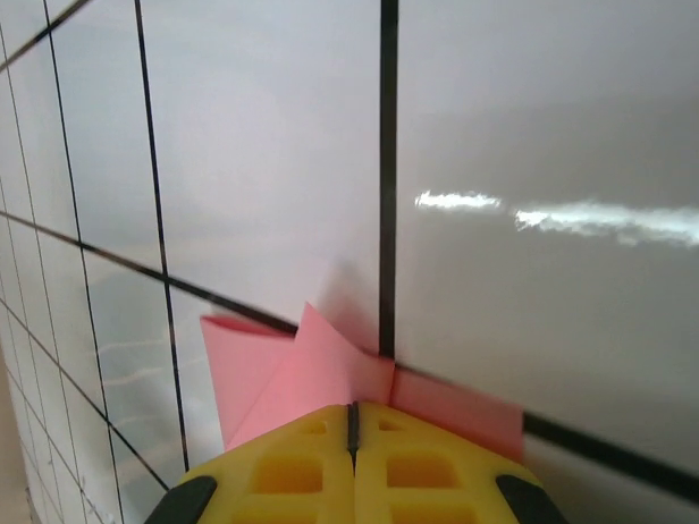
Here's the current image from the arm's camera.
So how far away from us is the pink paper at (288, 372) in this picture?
The camera is 10.6 cm from the pink paper at (288, 372).
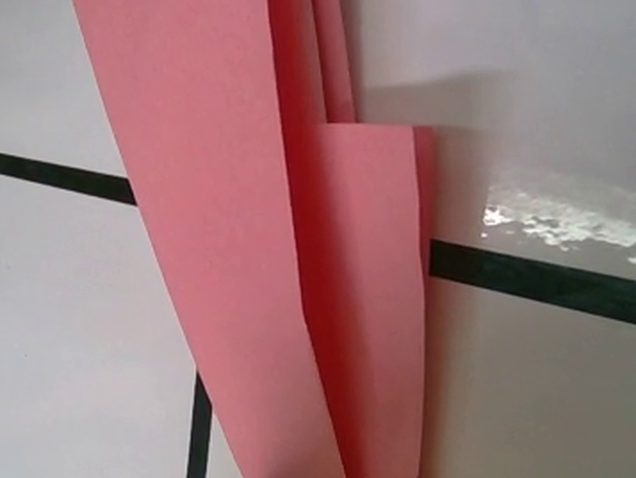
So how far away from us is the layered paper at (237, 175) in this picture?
The camera is 9.1 cm from the layered paper at (237, 175).
